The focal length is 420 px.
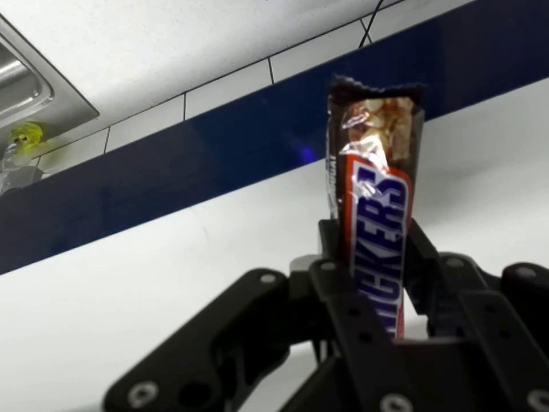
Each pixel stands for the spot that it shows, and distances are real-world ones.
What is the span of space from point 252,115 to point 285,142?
3.6cm

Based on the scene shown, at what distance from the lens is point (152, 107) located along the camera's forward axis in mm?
954

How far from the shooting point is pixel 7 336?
1.012 feet

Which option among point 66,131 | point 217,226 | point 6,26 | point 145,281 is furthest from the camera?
point 66,131

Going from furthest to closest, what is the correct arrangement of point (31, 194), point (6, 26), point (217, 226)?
1. point (6, 26)
2. point (31, 194)
3. point (217, 226)

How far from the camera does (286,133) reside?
0.734 feet

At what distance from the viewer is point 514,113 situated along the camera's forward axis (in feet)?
0.623

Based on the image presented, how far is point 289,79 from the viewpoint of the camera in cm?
24.9

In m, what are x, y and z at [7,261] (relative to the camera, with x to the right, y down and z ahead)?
(-0.159, 0.033, 0.256)

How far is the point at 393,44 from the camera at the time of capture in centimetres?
22.9

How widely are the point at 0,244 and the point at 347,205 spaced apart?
236mm

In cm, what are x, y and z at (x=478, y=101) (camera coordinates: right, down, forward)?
(9.2, -4.7, 18.4)

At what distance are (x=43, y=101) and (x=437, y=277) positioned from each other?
0.992 meters

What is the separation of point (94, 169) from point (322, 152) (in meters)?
0.157

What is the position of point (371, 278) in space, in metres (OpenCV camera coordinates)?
(0.034, 0.026, 0.147)

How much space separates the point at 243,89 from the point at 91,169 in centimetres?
62.0

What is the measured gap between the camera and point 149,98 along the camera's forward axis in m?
0.935

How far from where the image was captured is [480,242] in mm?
269

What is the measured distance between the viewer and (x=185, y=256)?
0.251 m

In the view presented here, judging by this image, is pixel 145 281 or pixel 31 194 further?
pixel 31 194

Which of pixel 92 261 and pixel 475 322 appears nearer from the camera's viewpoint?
pixel 475 322

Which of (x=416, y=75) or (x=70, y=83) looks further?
(x=70, y=83)

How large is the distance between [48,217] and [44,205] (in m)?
0.015
